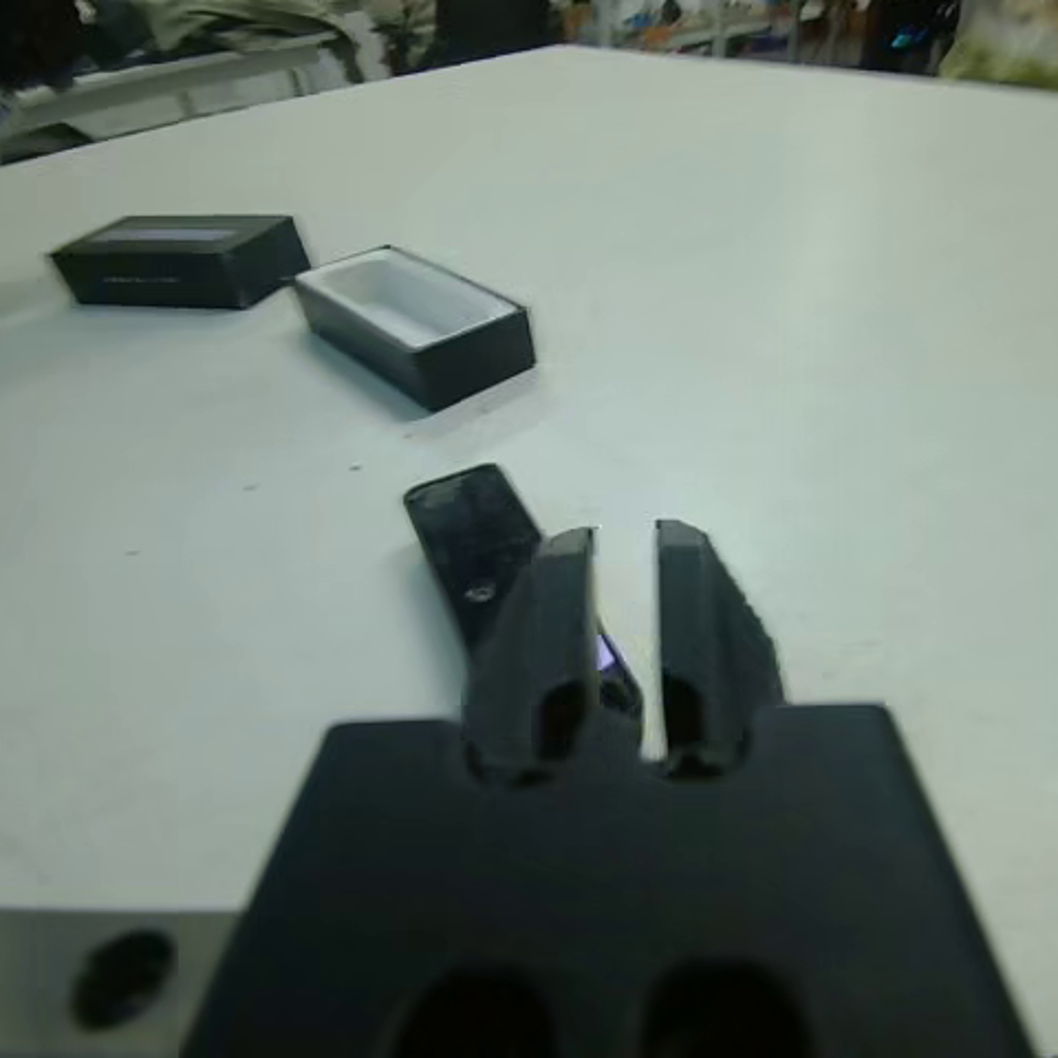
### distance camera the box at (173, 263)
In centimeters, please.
30.6 cm

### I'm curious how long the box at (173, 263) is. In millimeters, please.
128 mm

